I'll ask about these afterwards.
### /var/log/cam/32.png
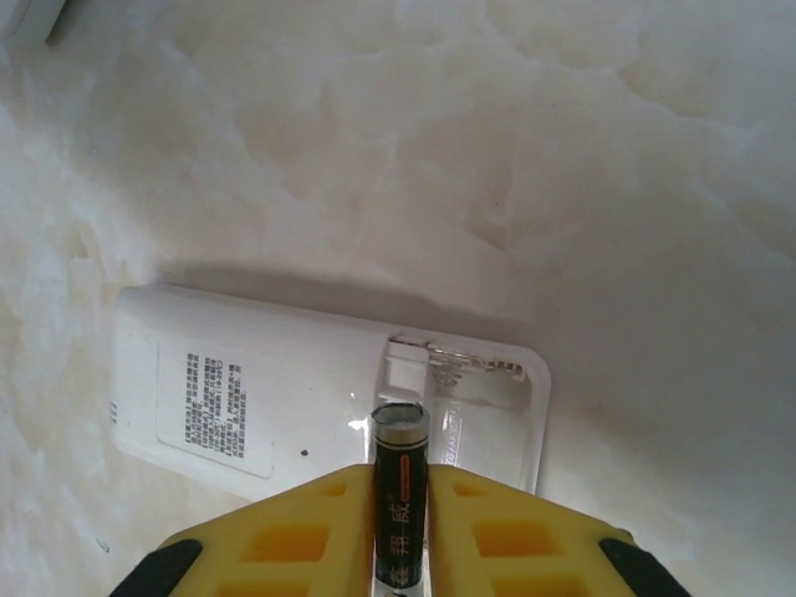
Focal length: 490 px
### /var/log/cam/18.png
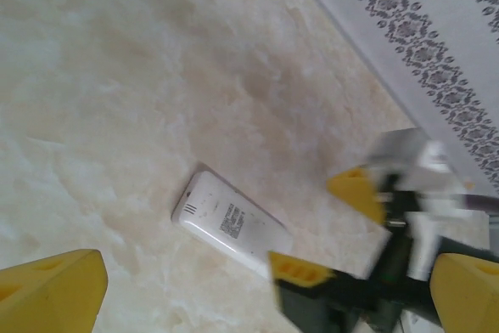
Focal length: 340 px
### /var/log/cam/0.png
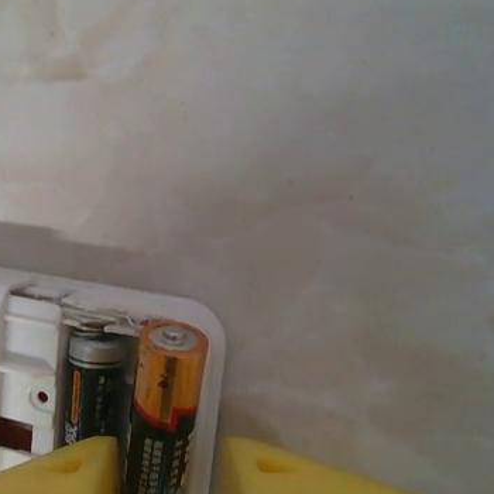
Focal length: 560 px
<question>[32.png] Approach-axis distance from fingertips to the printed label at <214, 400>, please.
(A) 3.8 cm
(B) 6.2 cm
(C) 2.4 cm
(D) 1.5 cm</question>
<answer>A</answer>
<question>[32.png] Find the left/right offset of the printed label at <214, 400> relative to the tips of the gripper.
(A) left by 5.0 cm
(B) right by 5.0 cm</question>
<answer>A</answer>
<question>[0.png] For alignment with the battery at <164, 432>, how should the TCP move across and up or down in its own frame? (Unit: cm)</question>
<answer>left by 0.1 cm / up by 1.0 cm</answer>
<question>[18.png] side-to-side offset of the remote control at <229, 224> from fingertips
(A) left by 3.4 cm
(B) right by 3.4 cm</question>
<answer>A</answer>
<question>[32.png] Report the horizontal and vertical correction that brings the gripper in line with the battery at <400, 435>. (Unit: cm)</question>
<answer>left by 0.0 cm / up by 1.7 cm</answer>
